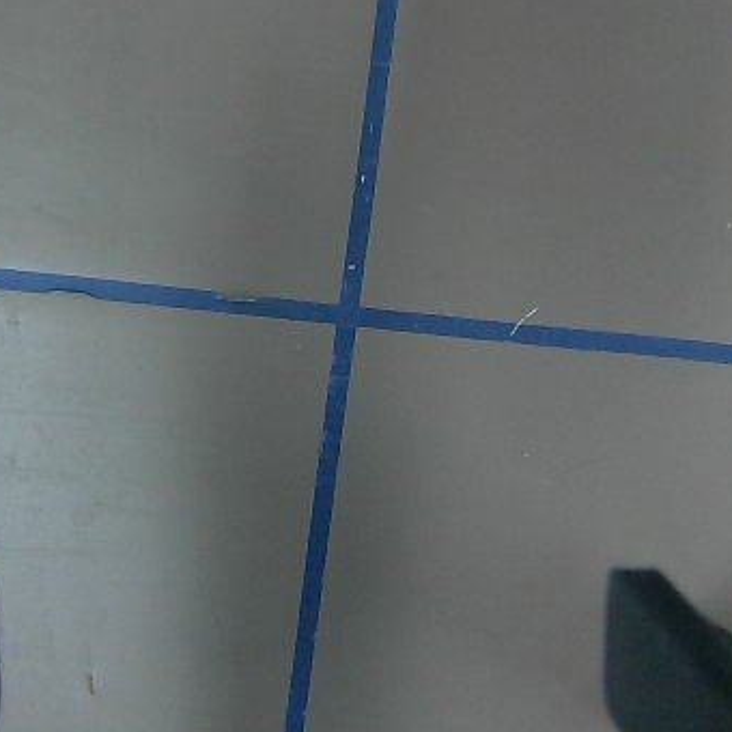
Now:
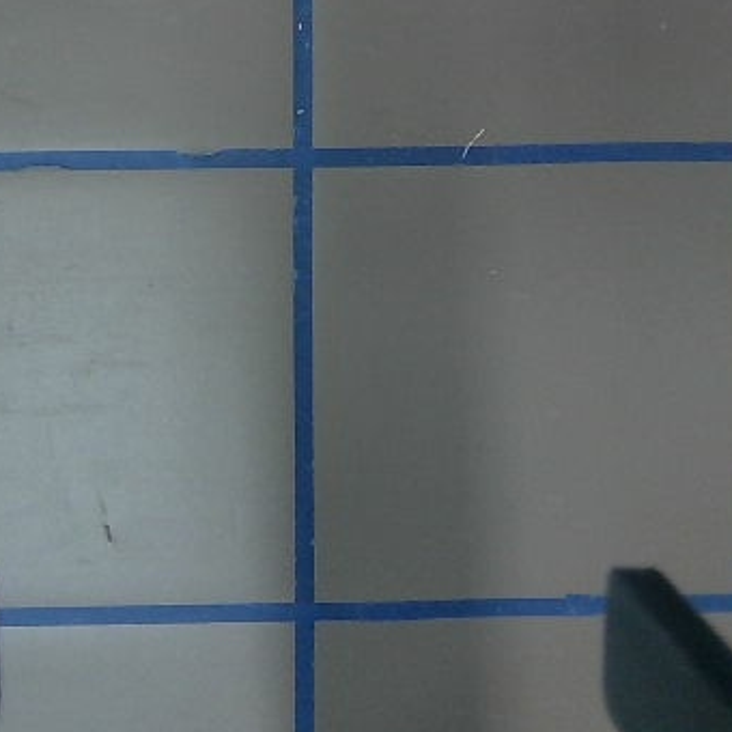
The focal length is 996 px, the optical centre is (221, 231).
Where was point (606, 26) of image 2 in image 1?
[672, 218]
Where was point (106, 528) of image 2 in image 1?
[89, 679]
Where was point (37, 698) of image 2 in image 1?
out of view
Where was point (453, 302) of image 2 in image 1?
[481, 481]
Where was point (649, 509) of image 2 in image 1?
hidden
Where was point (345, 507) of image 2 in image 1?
[342, 680]
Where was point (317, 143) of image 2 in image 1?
[365, 301]
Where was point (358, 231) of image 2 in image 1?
[394, 398]
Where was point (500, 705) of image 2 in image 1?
out of view
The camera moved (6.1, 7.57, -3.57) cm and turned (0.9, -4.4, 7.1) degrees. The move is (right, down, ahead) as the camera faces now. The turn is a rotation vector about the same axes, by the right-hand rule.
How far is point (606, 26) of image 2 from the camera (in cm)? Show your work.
Match in image 1: (672, 218)
Lens distortion: small
Without the rotation = (672, 218) rotated by (-0.9, 4.4, -7.1) degrees = (763, 171)
Parallax in x = 763 − 606 = 157 px
Pixels from centre = 763 − 221 = 542 px
Depth = (focal length × move right − pixels from centre × move ahead) / parallax = (996 × 6.1 − 542 × (-3.57)) / 157 = (6075.6 − (-1934.94)) / 157 = 8010.54 / 157 = 51.0 cm
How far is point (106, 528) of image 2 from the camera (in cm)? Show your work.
Match in image 1: (89, 679)
Lens distortion: small
Without the rotation = (89, 679) rotated by (-0.9, 4.4, -7.1) degrees = (223, 704)
Parallax in y = 704 − 528 = 176 px
Pixels from centre = 704 − 231 = 473 px
Depth = (focal length × move down − pixels from centre × move ahead) / parallax = (996 × 7.57 − 473 × (-3.57)) / 176 = (7539.72 − (-1688.61)) / 176 = 9228.33 / 176 = 52.4 cm
